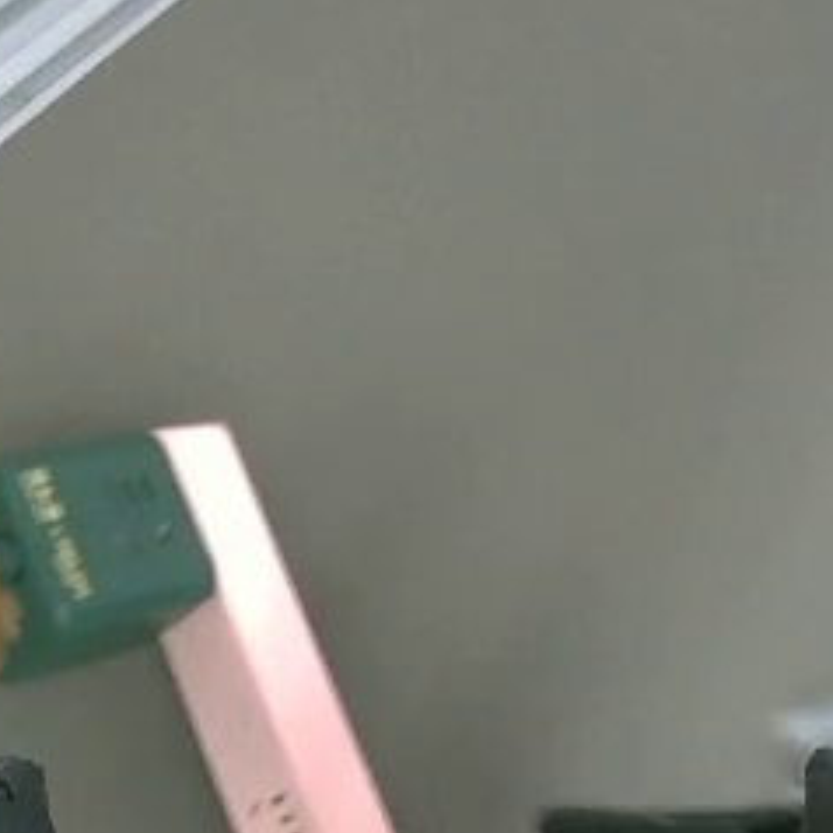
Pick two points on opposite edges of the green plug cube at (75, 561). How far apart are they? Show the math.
Physical size ~ 6.2 cm
Edges: (39, 453), (106, 652)
Apparent size = sqrt((106 - 39)**2 + (652 - 453)**2) = 210 px
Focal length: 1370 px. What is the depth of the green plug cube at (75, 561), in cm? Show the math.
Distance from the camera = focal length * physical size / apparent size = 1370 * 6.2 / 210 = 40.4 cm
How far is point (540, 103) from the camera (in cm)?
57.8
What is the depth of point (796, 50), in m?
0.642
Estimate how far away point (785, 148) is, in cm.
62.2
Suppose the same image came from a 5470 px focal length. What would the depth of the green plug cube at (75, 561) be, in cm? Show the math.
Distance from the camera = focal length * physical size / apparent size = 5470 * 6.2 / 210 = 161.5 cm
